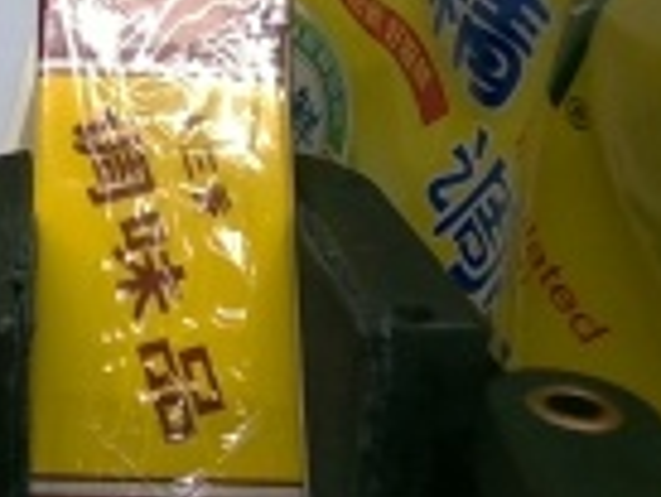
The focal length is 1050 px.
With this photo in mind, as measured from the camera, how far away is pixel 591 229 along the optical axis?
4.98 inches

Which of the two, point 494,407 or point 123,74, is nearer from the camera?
point 494,407

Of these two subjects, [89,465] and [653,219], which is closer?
[89,465]

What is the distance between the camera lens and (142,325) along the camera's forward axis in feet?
0.31

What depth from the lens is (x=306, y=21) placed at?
17.2 centimetres

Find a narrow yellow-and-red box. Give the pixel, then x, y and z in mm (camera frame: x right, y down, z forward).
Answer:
(171, 248), at (-15, 0, 96)

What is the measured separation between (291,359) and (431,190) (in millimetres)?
61

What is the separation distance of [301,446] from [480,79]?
0.06m

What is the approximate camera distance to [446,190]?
14.9 cm

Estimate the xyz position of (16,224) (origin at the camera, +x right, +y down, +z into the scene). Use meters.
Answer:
(-0.027, -0.002, 0.088)

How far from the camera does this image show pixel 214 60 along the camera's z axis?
10.6 cm

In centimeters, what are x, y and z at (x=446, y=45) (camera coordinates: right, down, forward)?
(1.4, -2.6, 14.1)

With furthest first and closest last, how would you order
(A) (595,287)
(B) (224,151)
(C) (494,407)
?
(A) (595,287) → (B) (224,151) → (C) (494,407)

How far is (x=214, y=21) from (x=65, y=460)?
47 millimetres

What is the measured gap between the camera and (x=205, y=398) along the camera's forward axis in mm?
93

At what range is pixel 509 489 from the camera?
0.235 ft

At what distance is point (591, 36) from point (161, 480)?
6.3cm

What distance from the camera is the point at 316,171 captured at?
111 mm
